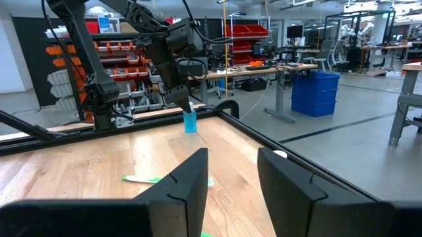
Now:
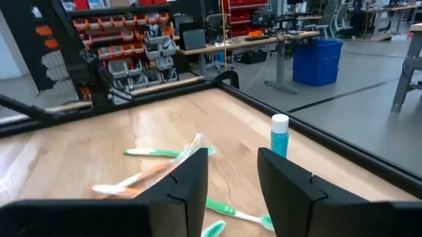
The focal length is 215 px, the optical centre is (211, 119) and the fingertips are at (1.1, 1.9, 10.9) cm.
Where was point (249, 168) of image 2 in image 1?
[247, 202]
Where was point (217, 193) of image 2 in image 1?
[214, 227]
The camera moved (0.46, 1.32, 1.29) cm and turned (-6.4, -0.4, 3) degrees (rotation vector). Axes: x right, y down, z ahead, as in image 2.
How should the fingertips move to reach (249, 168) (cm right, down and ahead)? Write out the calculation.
In image 1: (247, 202)
Lens distortion: small
With the camera's turn undone = (247, 202) rotated by (6.4, 0.4, -3) degrees = (251, 174)
Shift in y = 174 - 168 = 6 px, too small to triangulate
Estimated depth ≈ 34.6 cm
Right of the camera = (x - centre x) * depth / focal length = (249 - 211) * 34.6 / 215 = 6.1 cm
Down from the camera = (y - centre y) * depth / focal length = (168 - 119) * 34.6 / 215 = 7.9 cm
Offset = (right, down, depth) - fingertips = (6.1, 7.9, 34.6) - (1.1, 1.9, 10.9) = (5.0, 6.0, 23.7) cm
Between the fingers? no
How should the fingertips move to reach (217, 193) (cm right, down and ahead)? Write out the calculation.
In image 1: (214, 227)
Lens distortion: small
With the camera's turn undone = (214, 227) rotated by (6.4, 0.4, -3) degrees = (220, 198)
Shift in y = 198 - 193 = 5 px, too small to triangulate
Estimated depth ≈ 30.2 cm
Right of the camera = (x - centre x) * depth / focal length = (217 - 211) * 30.2 / 215 = 0.8 cm
Down from the camera = (y - centre y) * depth / focal length = (193 - 119) * 30.2 / 215 = 10.4 cm
Offset = (right, down, depth) - fingertips = (0.8, 10.4, 30.2) - (1.1, 1.9, 10.9) = (-0.3, 8.5, 19.3) cm
Between the fingers? no
